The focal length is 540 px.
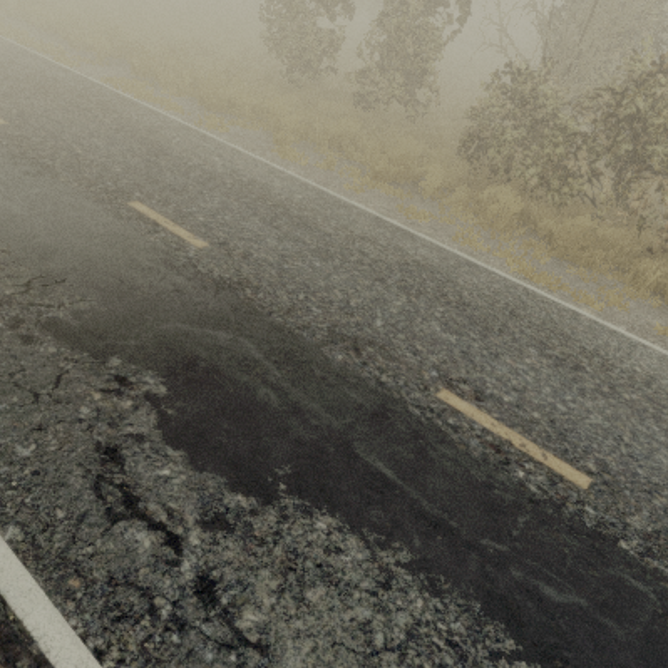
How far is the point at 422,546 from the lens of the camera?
12.0 ft

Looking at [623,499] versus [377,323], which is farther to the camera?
[377,323]

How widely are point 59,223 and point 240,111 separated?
8.24 m

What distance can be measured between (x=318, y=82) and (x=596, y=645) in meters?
17.4

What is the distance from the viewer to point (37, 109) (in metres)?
9.97

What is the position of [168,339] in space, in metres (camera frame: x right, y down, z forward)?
(-1.57, 0.07, 5.06)

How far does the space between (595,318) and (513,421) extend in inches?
133

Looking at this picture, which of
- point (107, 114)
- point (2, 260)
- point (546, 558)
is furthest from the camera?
point (107, 114)

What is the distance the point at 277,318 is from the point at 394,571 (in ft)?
9.85

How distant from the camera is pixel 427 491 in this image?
4086mm

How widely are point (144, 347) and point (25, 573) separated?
226 cm

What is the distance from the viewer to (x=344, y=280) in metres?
6.77

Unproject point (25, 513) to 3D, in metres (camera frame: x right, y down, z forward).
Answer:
(-2.00, 1.17, 3.36)

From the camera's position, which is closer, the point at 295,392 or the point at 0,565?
the point at 0,565

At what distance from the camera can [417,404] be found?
195 inches

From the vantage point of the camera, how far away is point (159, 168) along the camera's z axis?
28.7ft

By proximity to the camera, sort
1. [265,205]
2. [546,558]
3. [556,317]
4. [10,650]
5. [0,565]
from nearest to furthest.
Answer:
[10,650], [0,565], [546,558], [556,317], [265,205]

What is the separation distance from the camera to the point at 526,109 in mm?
12057

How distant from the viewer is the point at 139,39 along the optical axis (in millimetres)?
18839

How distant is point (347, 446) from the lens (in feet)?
14.2

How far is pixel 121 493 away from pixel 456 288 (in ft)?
16.9

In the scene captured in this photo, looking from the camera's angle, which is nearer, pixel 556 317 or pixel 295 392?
pixel 295 392

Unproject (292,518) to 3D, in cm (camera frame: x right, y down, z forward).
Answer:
(-30, 130, 367)
